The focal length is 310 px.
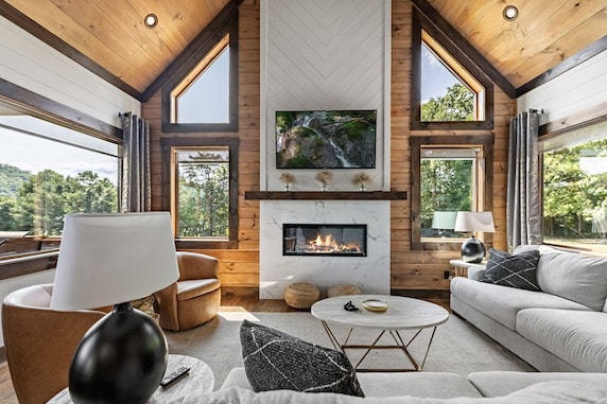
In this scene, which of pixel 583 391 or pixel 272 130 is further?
pixel 272 130

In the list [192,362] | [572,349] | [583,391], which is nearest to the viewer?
[583,391]

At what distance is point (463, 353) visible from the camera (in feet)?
8.87

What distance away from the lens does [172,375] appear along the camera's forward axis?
4.12 ft

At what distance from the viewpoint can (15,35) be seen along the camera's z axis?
2.67 meters

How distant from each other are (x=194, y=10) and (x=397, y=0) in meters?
2.87

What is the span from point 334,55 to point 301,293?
3241 millimetres

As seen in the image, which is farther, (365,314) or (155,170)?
(155,170)

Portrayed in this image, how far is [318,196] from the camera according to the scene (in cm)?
424

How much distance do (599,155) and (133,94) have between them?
18.9ft

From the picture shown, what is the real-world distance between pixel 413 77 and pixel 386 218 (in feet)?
6.87

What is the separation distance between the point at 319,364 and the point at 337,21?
4.59 m

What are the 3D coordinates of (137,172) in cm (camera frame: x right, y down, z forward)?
(-224, -40, 415)

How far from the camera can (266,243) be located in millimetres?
4292

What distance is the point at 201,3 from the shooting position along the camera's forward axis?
4185mm

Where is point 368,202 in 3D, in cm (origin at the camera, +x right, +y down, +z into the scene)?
(89, 0, 429)

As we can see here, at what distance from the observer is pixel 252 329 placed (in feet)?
3.51

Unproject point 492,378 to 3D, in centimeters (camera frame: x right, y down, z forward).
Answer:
(86, 81, 143)

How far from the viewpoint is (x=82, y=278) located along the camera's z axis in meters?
0.88

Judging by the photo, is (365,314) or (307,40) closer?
(365,314)

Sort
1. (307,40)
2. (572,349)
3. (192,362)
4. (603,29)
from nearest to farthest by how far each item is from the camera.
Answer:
(192,362) → (572,349) → (603,29) → (307,40)

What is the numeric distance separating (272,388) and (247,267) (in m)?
3.72

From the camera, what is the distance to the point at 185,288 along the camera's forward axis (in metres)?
3.15
